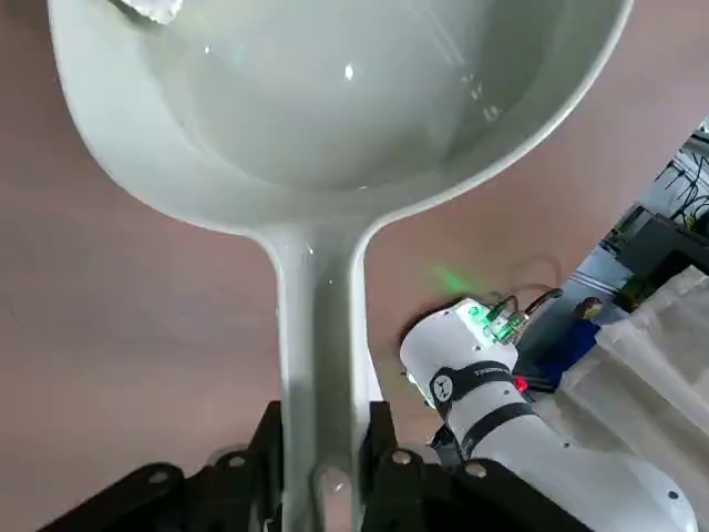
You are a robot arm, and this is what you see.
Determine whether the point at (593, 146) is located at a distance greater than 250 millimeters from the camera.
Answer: yep
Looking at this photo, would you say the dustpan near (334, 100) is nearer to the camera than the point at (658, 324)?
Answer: yep
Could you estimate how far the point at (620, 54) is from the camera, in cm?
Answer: Its depth is about 52.4 centimeters.
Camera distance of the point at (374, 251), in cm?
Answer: That's 58.4 centimeters.
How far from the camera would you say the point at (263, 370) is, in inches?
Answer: Approximately 25.6 inches.
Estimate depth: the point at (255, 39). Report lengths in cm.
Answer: Around 19.6 centimeters.
